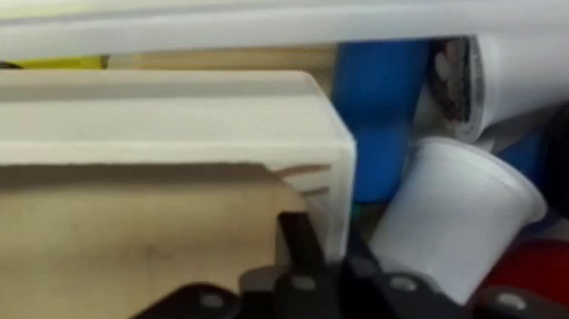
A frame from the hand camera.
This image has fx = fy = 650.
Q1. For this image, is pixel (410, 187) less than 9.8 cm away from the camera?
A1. no

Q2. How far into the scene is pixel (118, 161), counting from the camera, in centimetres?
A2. 13.5 cm

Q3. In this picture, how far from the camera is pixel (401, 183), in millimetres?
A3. 240 mm

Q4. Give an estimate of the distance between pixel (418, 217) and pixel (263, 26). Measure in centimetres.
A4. 8.3 cm

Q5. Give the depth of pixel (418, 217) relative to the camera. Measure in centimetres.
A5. 22.9 cm

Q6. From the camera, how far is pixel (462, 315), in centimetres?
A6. 12.4 cm

